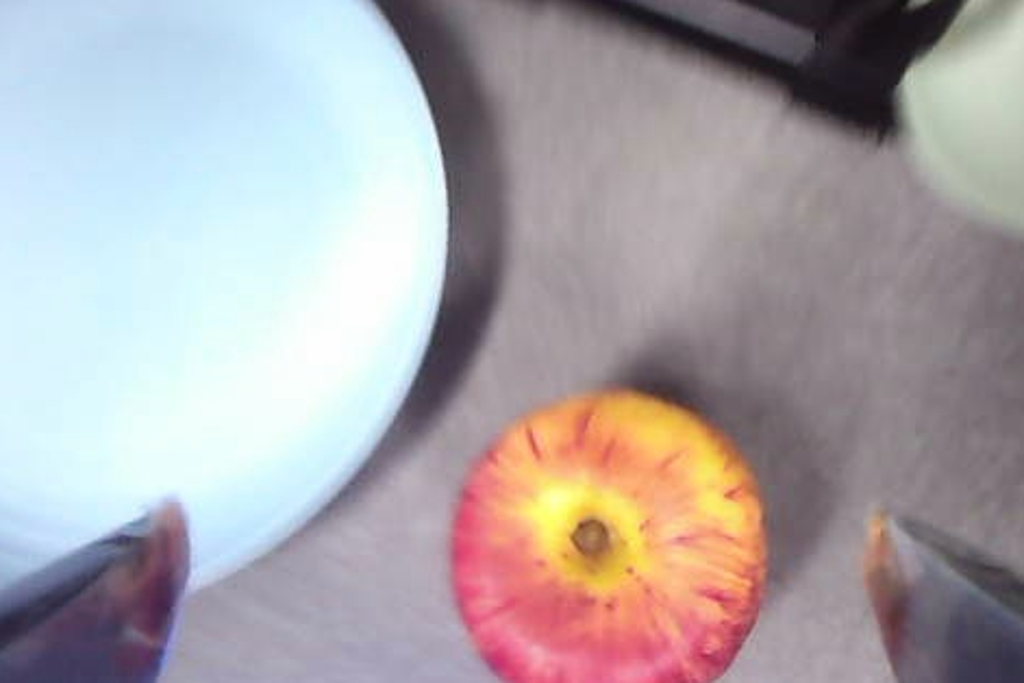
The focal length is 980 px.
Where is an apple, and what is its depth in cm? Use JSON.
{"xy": [609, 540], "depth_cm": 19.5}
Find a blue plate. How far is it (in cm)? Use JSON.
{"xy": [135, 203], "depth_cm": 27.9}
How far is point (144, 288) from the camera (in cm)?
27.5
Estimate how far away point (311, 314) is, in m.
0.268
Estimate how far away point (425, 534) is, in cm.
26.3
